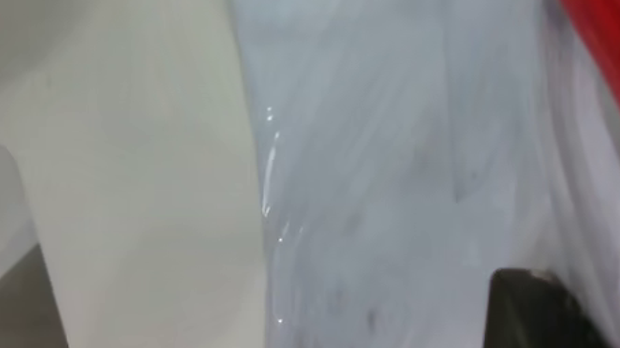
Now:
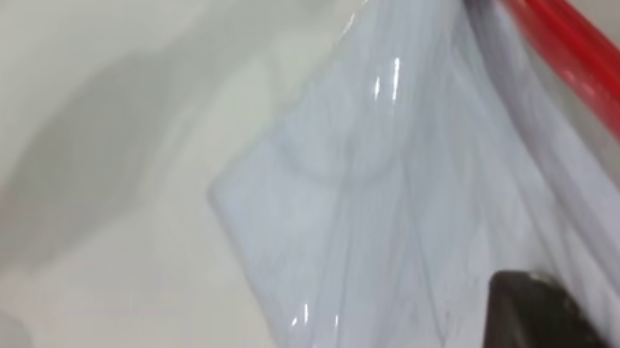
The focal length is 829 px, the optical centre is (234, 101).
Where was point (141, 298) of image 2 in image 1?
[143, 139]
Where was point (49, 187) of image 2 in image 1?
[42, 7]
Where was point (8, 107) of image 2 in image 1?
out of view
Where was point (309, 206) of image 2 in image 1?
[352, 59]
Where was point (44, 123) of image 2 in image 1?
out of view
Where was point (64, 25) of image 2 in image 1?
out of view
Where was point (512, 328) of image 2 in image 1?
on the gripper
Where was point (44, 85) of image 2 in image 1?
out of view
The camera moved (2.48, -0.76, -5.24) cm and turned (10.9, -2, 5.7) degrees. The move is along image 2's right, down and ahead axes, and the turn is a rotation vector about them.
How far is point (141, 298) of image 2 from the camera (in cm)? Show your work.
Same point in image 1: (143, 139)
Lens distortion: small
Without the rotation = (143, 139) rotated by (-10.9, 2, -5.7) degrees = (182, 308)
Shift in x = 182 − 141 = 41 px
Pixels from centre = 182 − 234 = -52 px
Depth = (focal length × move right − pixels from centre × move ahead) / shift = (829 × 2.48 − (-52) × (-5.24)) / 41 = (2055.92 − 272.48) / 41 = 1783.44 / 41 = 43.5 cm
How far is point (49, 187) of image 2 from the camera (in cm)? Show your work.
Same point in image 1: (42, 7)
Lens distortion: small
Without the rotation = (42, 7) rotated by (-10.9, 2, -5.7) degrees = (72, 183)
Shift in x = 72 − 49 = 23 px
Pixels from centre = 72 − 234 = -162 px
Depth = (focal length × move right − pixels from centre × move ahead) / shift = (829 × 2.48 − (-162) × (-5.24)) / 23 = (2055.92 − 848.88) / 23 = 1207.04 / 23 = 52.5 cm
